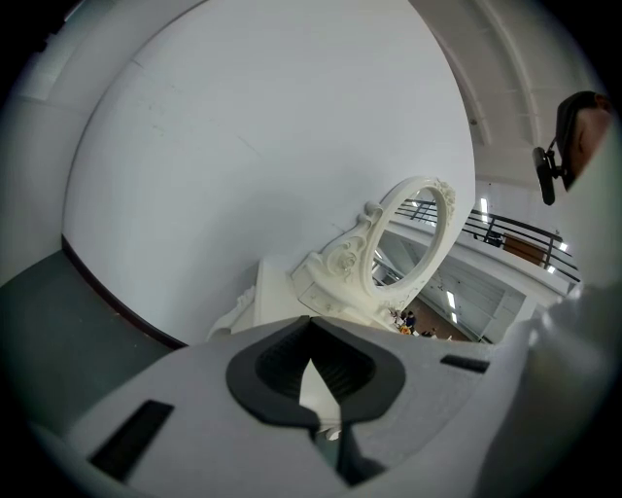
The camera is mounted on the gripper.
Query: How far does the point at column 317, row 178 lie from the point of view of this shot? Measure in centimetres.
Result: Around 45.4 cm.
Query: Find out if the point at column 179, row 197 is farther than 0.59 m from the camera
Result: no
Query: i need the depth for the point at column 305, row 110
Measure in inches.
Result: It's roughly 14.3 in from the lens.
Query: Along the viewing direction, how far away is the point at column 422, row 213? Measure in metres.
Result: It's about 3.024 m away.
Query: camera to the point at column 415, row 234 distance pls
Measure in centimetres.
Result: It's 328.7 cm away.
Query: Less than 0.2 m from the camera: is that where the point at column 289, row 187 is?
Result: no
